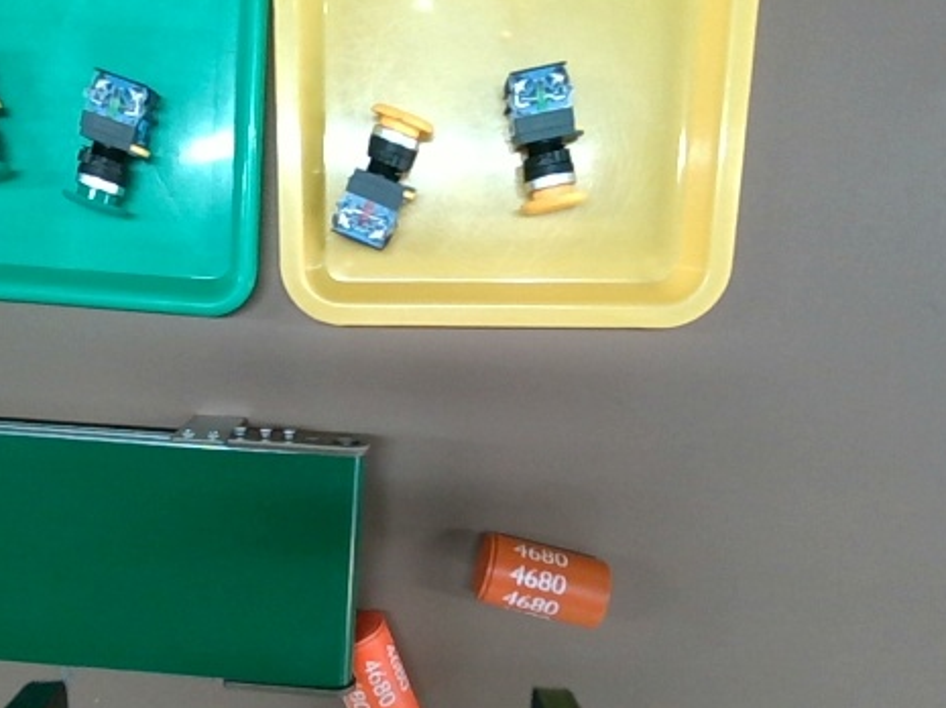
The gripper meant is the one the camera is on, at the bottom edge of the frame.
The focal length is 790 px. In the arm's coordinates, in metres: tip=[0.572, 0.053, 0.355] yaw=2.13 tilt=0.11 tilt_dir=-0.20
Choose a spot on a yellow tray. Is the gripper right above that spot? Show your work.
Yellow tray: pixel (420, 19)
Spot straight below the gripper: (377, 405)
Gap right in the image ≈ 0.028 m
Gap up in the image ≈ 0.233 m
Image right, in the arm's axes = (cos(yaw), sin(yaw)) = (cos(2.13), sin(2.13)) = (-0.531, 0.848)
Image up, in the arm's axes = (-sin(yaw), cos(yaw)) = (-0.848, -0.531)
Move = gap right * image right + gap up * image up = 0.028 * (-0.531, 0.848) + 0.233 * (-0.848, -0.531) = (-0.212, -0.100) m
Target = tip + move = (0.572, 0.053) + (-0.212, -0.100) = (0.360, -0.047) m
Distance to move = sqrt((-0.212)^2 + (-0.100)^2) = 0.234 m
Lined up (within 0.02 m)? 0.234 >= 0.02, so no
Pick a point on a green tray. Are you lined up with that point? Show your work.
Green tray: pixel (161, 9)
Spot straight below the gripper: (377, 405)
Gap right in the image ≈ -0.127 m
Gap up in the image ≈ 0.244 m
Image right, in the arm's axes = (cos(yaw), sin(yaw)) = (cos(2.13), sin(2.13)) = (-0.531, 0.848)
Image up, in the arm's axes = (-sin(yaw), cos(yaw)) = (-0.848, -0.531)
Move = gap right * image right + gap up * image up = -0.127 * (-0.531, 0.848) + 0.244 * (-0.848, -0.531) = (-0.139, -0.237) m
Target = tip + move = (0.572, 0.053) + (-0.139, -0.237) = (0.433, -0.184) m
Distance to move = sqrt((-0.139)^2 + (-0.237)^2) = 0.275 m
Lined up (within 0.02 m)? 0.275 >= 0.02, so no
